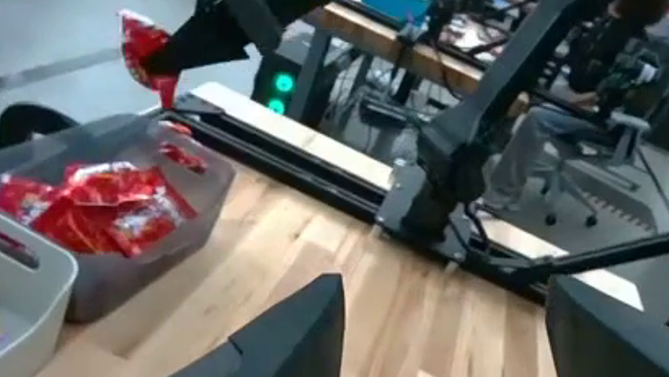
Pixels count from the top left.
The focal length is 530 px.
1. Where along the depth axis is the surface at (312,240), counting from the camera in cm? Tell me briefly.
Maybe 62.8 cm.
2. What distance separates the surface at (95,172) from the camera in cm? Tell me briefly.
Estimated at 47.5 cm.
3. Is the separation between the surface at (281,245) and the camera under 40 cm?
no
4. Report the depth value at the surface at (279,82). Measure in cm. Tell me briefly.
Its depth is about 224.2 cm.
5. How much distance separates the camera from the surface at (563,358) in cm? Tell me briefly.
Maybe 9.0 cm.
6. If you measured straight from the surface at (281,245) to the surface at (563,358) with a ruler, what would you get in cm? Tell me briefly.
Estimated: 52.3 cm.
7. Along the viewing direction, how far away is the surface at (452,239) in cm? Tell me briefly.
68.9 cm.
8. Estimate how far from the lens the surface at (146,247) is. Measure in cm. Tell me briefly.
About 46.5 cm.
